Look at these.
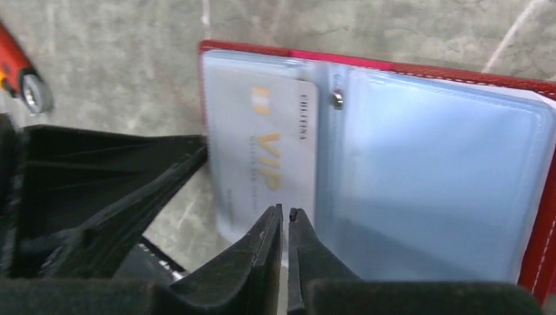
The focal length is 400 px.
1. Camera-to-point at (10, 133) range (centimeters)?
17.0 centimetres.
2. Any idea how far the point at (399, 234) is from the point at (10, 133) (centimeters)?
16.2 centimetres.
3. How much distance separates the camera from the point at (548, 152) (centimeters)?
9.7 centimetres.
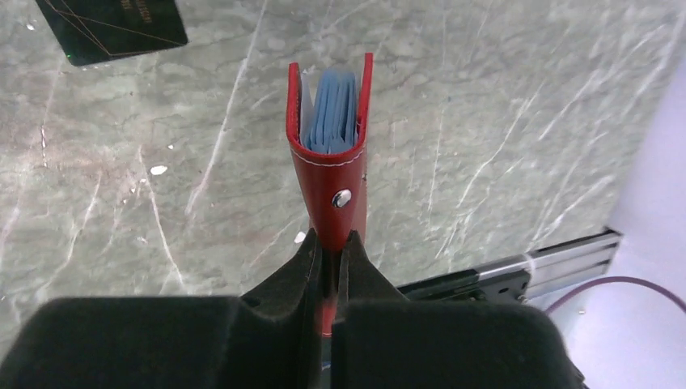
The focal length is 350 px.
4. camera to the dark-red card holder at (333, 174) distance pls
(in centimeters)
9.6 centimetres.
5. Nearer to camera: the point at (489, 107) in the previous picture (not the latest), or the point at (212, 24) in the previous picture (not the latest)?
The point at (489, 107) in the previous picture (not the latest).
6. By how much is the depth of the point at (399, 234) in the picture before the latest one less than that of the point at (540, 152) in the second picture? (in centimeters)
20.9 centimetres.
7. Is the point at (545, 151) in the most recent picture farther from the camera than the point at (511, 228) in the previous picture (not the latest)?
Yes.
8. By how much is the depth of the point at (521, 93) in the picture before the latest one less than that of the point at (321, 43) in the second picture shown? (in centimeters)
10.9 centimetres.
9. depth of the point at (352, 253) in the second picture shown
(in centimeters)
11.1 centimetres.
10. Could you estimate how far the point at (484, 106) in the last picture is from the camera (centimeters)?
28.6 centimetres.
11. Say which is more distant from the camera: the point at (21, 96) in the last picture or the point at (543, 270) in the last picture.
The point at (543, 270) in the last picture.
